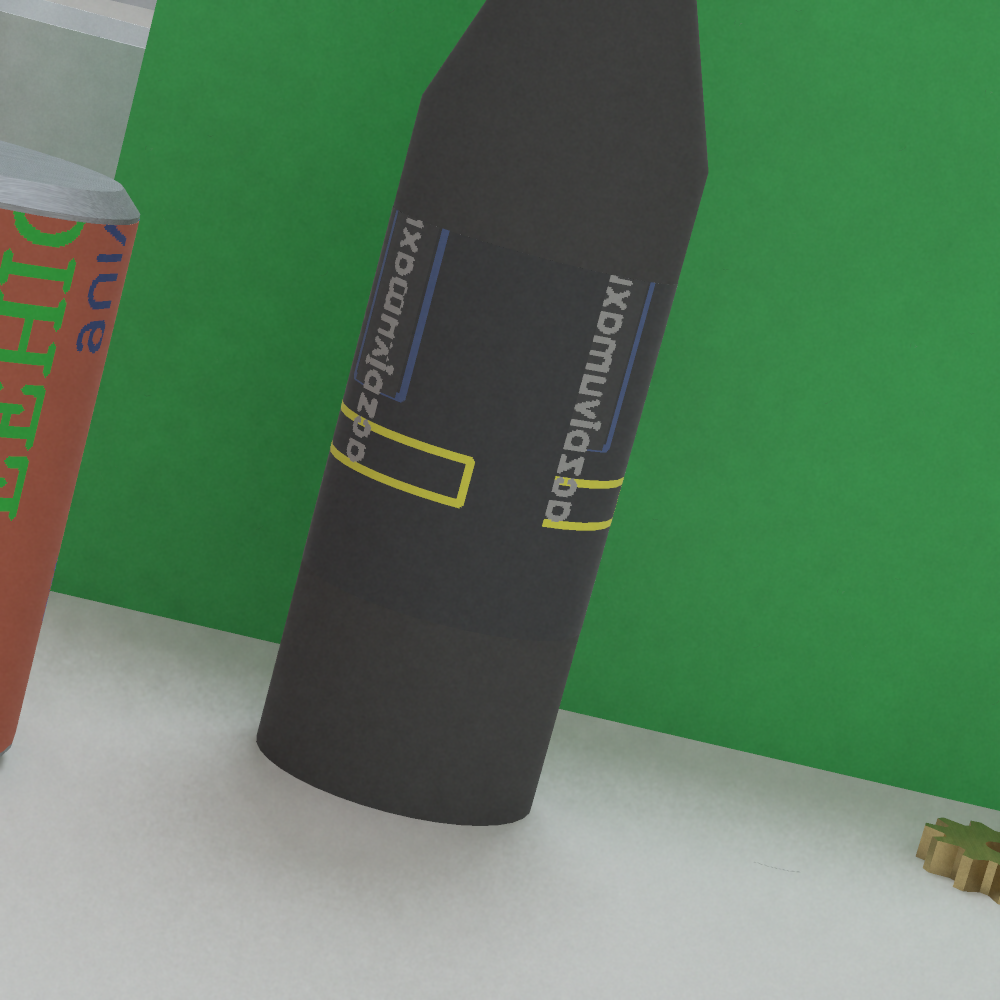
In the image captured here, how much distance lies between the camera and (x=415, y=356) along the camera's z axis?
0.519m

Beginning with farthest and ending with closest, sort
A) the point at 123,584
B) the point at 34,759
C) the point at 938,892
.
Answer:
1. the point at 123,584
2. the point at 938,892
3. the point at 34,759

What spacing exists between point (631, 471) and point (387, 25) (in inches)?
4.75

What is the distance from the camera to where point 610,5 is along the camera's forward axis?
511mm

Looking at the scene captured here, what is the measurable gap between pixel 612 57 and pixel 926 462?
17.5 centimetres

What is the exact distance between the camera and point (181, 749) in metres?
0.535

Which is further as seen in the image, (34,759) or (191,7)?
(191,7)

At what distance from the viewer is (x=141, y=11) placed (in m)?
4.762

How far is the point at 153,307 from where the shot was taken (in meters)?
0.618

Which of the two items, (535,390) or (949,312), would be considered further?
(949,312)

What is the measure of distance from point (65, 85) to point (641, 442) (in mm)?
355

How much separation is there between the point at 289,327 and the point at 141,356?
3.5cm

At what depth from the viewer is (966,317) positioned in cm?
63.8

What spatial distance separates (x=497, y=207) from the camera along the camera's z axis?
20.08 inches

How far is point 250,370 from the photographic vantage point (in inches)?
24.54

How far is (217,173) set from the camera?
61.3 centimetres

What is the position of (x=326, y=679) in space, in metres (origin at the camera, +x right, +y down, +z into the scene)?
(-0.035, 0.036, 0.532)

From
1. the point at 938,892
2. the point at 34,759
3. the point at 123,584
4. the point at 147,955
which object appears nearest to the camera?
the point at 147,955

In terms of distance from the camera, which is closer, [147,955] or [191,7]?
[147,955]

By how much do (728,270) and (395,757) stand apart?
16.5cm

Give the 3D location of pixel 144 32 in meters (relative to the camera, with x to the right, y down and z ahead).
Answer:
(-0.147, -0.194, 1.098)

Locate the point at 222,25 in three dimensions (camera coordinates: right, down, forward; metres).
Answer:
(-0.063, -0.109, 0.606)

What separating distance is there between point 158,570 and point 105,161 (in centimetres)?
32.6
